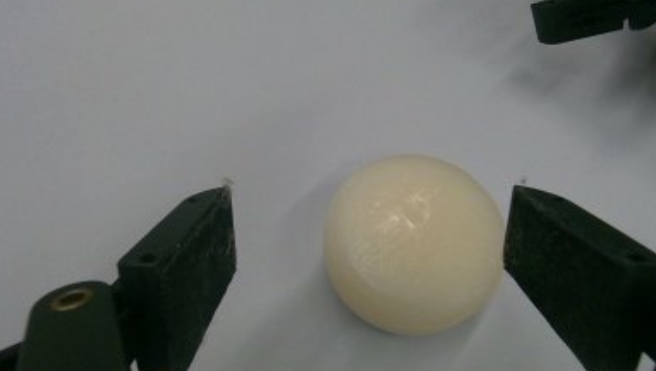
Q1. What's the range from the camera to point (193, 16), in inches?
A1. That's 9.9 inches.

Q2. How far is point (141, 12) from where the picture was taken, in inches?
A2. Approximately 10.0 inches.

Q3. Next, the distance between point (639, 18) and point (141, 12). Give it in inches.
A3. I'd say 11.5 inches.

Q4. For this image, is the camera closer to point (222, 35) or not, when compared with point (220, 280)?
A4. no

